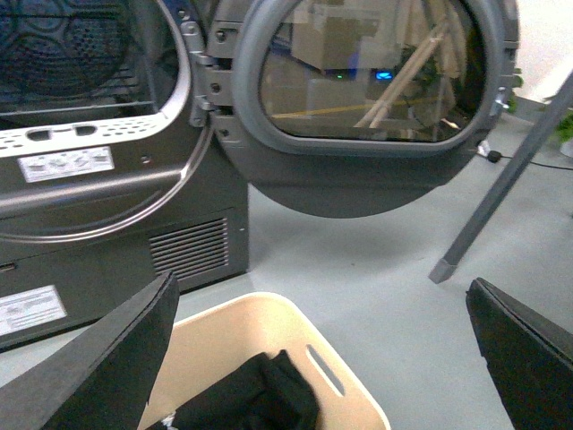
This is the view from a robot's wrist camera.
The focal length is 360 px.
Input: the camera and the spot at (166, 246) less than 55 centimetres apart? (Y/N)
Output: N.
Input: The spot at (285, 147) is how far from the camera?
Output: Maybe 58.0 centimetres.
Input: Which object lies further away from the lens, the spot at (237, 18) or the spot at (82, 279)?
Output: That would be the spot at (82, 279).
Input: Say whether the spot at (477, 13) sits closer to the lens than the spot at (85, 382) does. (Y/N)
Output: N.
